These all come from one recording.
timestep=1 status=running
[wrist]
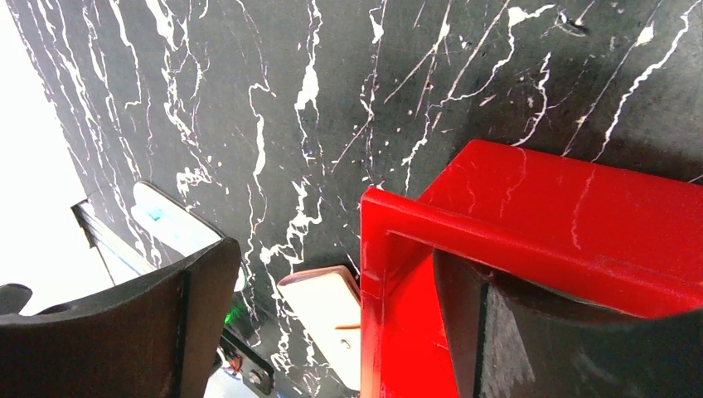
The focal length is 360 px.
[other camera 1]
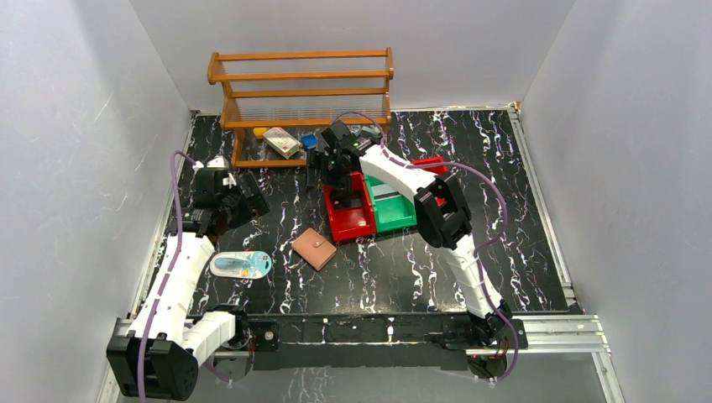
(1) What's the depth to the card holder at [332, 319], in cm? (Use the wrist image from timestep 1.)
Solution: 25.8
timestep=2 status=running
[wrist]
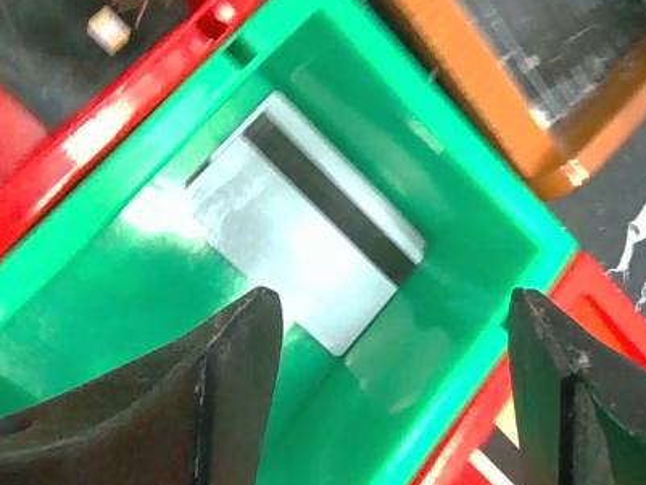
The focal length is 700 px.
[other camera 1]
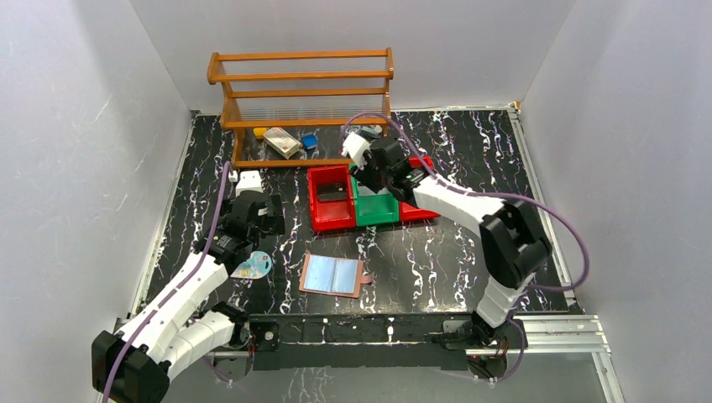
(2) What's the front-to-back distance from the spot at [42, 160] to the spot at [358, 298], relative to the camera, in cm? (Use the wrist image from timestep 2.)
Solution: 10.2
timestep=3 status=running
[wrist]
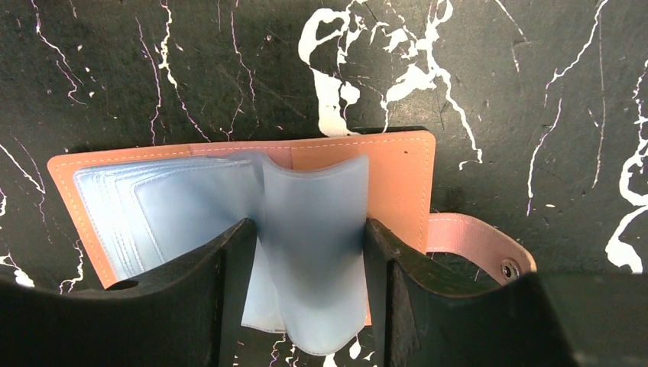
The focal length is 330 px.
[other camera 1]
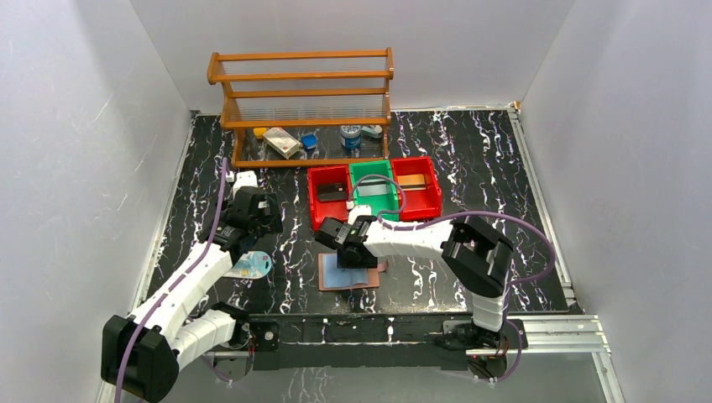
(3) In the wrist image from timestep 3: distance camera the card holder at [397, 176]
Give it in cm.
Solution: 14.1
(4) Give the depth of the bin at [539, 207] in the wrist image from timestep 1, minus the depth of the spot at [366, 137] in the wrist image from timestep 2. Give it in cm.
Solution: -13.1
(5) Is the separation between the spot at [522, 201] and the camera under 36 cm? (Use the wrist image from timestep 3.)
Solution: Yes.
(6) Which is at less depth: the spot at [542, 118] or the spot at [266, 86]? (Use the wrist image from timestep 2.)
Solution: spot at [266, 86]
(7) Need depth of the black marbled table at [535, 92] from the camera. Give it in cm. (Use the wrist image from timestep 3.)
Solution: 12.9
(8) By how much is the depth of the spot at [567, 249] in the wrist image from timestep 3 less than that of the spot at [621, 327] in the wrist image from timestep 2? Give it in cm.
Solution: 6.0
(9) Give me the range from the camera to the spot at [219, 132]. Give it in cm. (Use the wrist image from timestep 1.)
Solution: 25.9
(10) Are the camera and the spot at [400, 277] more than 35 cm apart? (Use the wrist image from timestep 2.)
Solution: No.
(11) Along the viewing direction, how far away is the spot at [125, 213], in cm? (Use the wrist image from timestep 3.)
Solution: 14.5
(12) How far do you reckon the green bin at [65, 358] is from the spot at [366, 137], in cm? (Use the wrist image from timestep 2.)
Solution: 12.4
